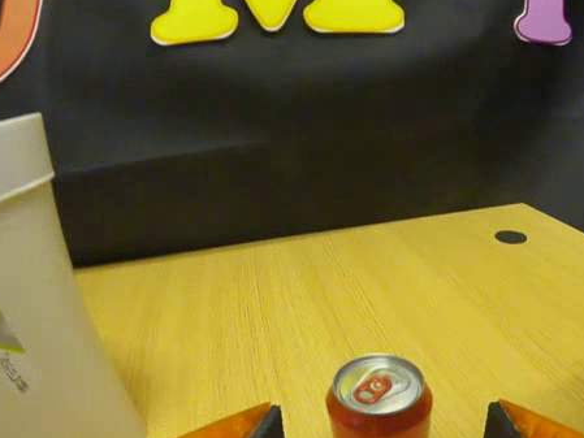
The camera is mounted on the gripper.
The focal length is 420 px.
- distance from camera to the spot at (194, 60) (centimeters): 51.2
- farther item, the spot at (79, 17) vs the red pop can at (380, 425): spot at (79, 17)
- closest to lens, the spot at (233, 384) or the wooden desktop at (474, 312): spot at (233, 384)
- the spot at (267, 359) observed depth (centimeters): 38.5
- depth order the spot at (368, 11) vs the spot at (376, 168) - farther: spot at (376, 168)
- the red pop can at (380, 425) ↔ the wooden desktop at (474, 312) distance (centimeters): 26.8
